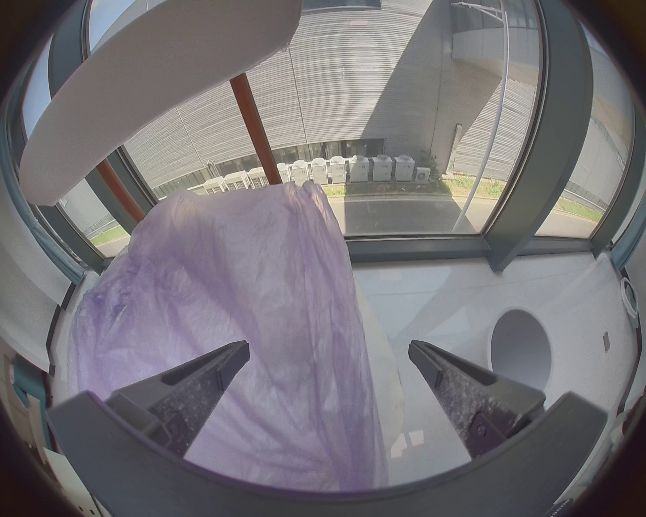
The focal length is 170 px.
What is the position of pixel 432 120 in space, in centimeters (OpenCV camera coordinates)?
(28.3, -36.3, 34.0)

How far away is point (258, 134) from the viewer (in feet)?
0.82

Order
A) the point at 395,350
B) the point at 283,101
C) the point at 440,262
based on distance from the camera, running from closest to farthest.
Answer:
1. the point at 283,101
2. the point at 395,350
3. the point at 440,262

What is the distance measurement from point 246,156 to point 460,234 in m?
0.87

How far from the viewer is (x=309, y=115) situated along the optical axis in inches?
14.85

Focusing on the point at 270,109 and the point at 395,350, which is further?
the point at 395,350

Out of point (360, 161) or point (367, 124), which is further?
point (360, 161)

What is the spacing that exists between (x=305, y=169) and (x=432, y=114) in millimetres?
389

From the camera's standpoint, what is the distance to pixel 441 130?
35.6 cm

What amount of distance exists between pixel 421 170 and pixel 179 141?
0.83 metres

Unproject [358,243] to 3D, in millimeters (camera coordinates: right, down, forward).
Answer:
(133, -58, 667)

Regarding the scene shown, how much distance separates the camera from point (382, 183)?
0.52 meters

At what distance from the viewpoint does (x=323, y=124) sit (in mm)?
387

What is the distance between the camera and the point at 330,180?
1.704 ft

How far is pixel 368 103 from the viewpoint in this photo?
1.096 feet

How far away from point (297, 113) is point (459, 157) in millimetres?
486

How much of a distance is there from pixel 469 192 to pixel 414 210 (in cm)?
21.9

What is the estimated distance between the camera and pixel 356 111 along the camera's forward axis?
0.35 m

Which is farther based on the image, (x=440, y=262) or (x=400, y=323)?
(x=440, y=262)

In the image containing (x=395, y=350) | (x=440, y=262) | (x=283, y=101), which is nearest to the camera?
(x=283, y=101)

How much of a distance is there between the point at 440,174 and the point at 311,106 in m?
0.43

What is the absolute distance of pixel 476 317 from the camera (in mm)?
480

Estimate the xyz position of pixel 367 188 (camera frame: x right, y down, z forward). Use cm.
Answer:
(13.8, -22.5, 53.3)
